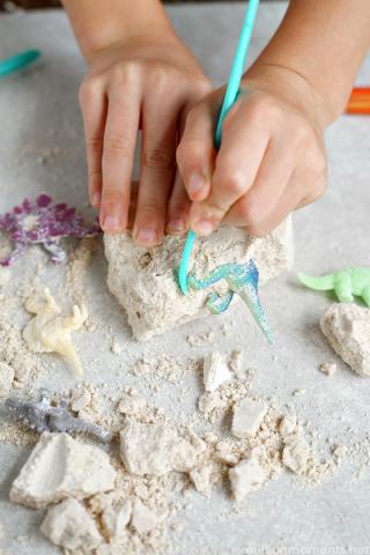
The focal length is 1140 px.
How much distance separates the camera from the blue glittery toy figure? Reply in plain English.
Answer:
The blue glittery toy figure appears at a camera distance of 57.4 cm.
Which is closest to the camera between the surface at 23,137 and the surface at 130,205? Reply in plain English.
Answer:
Of the surface at 23,137 and the surface at 130,205, the camera is closer to the surface at 130,205.
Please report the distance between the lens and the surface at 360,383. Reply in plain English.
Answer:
The distance between the lens and the surface at 360,383 is 57.2 cm.
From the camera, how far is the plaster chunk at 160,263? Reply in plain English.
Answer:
The plaster chunk at 160,263 appears at a camera distance of 57.8 cm.
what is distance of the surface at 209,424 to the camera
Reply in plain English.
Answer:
In camera coordinates, the surface at 209,424 has a depth of 55.6 cm.
